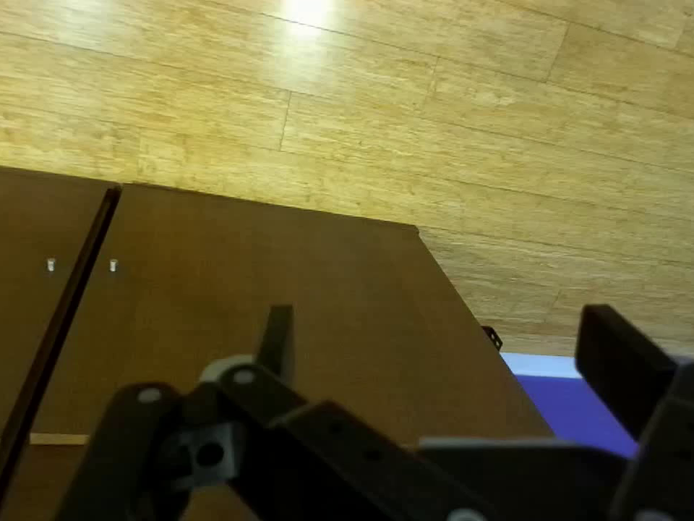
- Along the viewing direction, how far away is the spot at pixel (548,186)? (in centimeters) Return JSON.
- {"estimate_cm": 145.2}
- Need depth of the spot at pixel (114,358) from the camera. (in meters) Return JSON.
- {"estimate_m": 0.696}
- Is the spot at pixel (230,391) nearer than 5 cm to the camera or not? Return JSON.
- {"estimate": false}
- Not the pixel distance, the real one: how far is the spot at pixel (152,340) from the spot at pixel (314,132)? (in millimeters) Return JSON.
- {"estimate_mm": 667}
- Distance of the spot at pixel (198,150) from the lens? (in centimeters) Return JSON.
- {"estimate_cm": 119.7}
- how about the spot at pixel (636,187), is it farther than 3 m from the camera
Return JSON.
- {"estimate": false}
